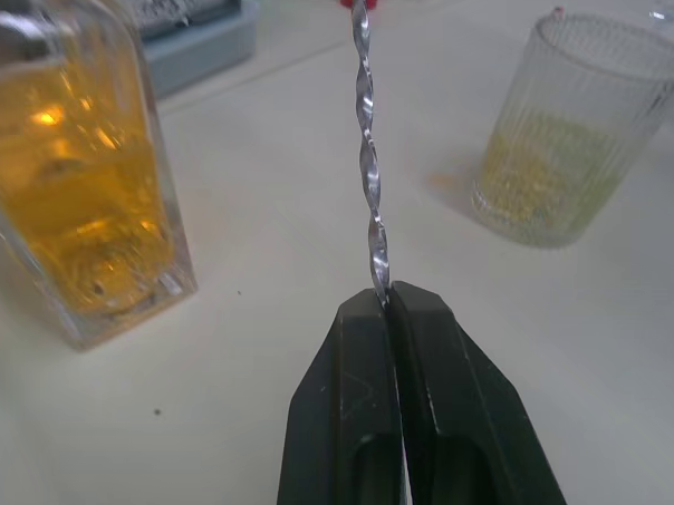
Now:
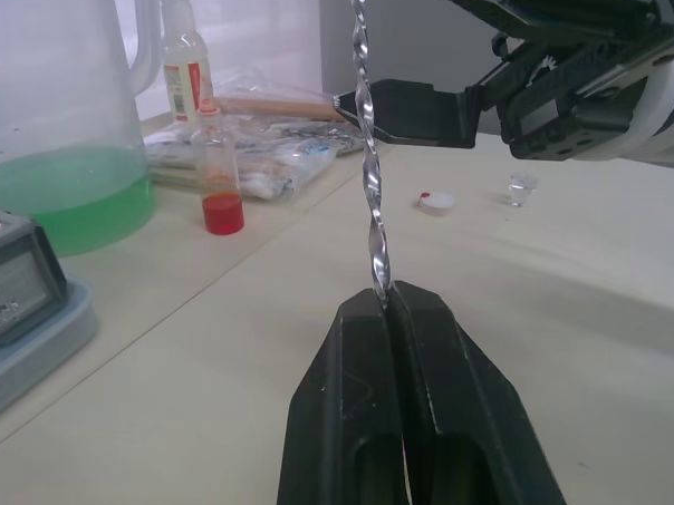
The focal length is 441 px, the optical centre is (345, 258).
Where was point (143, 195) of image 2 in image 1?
out of view
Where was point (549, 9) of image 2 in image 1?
out of view
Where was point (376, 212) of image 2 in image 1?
moved
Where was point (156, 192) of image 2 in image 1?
out of view
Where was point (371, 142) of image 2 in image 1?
moved
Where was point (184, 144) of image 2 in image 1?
out of view
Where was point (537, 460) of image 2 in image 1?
on the gripper
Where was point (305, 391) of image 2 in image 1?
on the gripper
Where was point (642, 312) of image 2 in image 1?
out of view
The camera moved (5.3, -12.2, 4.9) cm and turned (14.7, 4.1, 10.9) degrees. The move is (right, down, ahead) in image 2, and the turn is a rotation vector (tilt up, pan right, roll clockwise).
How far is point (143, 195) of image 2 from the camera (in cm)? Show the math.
Match in image 1: out of view, so can't triangulate
Depth ≈ 42.9 cm
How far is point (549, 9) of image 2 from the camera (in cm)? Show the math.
Match in image 1: out of view, so can't triangulate
Depth ≈ 13.4 cm
